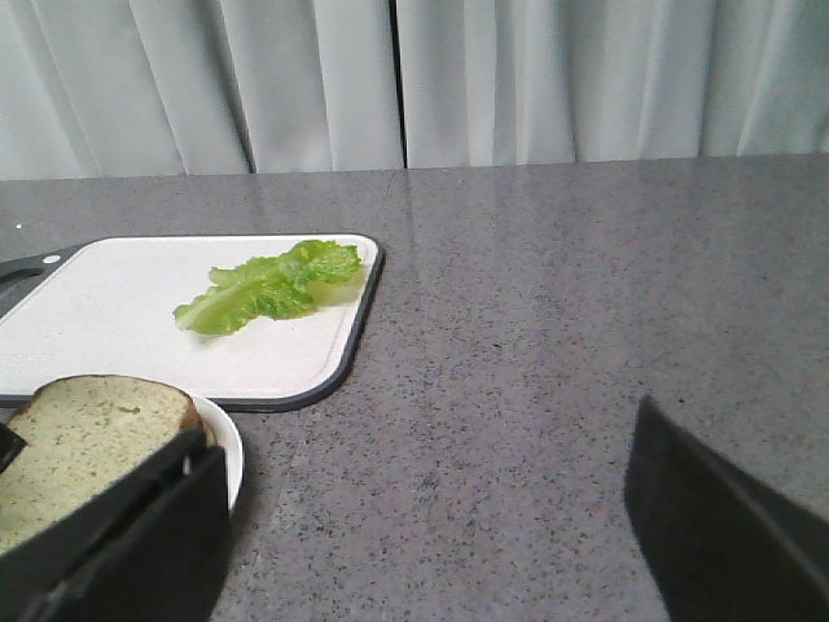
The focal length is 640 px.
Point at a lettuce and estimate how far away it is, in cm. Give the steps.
Pixel: (268, 285)
Edges: (174, 316), (360, 261)
Size in the image = √((360 - 174)² + (316 - 261)²) = 194 px
Physical size ≈ 15.2 cm
Distance from the camera = focal length × physical size / size in the image = 640 × 15.2 / 194 = 50.1 cm
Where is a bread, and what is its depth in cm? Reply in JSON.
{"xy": [91, 428], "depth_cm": 36.5}
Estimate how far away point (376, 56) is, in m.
0.709
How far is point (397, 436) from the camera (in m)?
0.394
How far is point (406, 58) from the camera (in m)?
0.709
